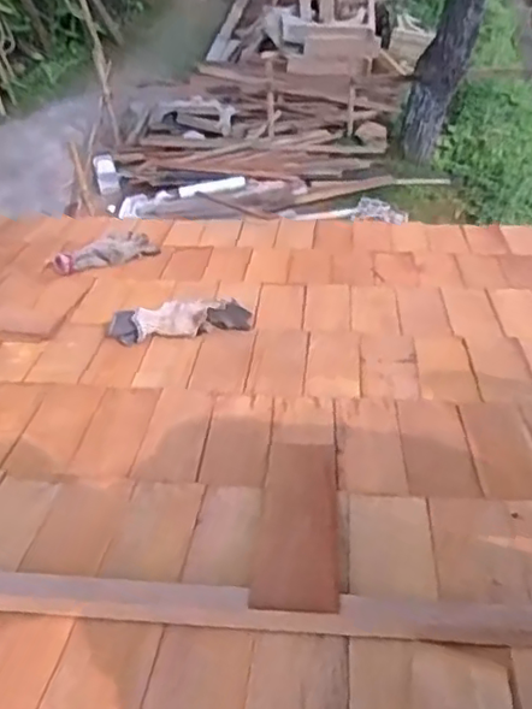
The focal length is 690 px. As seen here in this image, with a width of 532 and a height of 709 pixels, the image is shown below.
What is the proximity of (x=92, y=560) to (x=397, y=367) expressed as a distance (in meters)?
0.53

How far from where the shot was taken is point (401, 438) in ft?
2.77

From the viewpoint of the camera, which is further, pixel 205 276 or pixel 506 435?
pixel 205 276

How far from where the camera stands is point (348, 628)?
57.2 cm

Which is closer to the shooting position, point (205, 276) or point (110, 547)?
point (110, 547)

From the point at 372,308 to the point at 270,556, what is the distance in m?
0.62

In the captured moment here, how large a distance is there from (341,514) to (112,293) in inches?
28.13

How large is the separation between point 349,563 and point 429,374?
415 millimetres

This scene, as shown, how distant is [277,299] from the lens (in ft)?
4.06

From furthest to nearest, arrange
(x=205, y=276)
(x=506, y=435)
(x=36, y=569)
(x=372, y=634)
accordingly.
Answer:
(x=205, y=276) > (x=506, y=435) > (x=36, y=569) > (x=372, y=634)

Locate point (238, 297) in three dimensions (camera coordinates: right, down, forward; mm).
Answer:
(-49, -99, 1246)

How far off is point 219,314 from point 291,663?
646 mm

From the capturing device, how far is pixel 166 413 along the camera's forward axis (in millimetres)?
884

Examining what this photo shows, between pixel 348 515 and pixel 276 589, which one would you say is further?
pixel 348 515

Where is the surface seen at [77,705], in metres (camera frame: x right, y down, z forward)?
(-0.147, 0.274, 0.513)

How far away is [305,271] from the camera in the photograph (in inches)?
51.66

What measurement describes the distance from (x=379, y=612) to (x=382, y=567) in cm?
7.2

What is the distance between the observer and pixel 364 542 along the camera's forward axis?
677mm

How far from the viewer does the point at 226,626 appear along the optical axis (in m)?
0.58

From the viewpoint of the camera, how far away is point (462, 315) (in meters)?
1.15

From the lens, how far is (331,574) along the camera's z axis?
1.999ft

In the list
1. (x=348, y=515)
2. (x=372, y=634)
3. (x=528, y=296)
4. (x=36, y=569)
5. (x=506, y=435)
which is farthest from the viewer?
(x=528, y=296)

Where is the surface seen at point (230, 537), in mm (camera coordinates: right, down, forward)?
(-35, 181, 671)
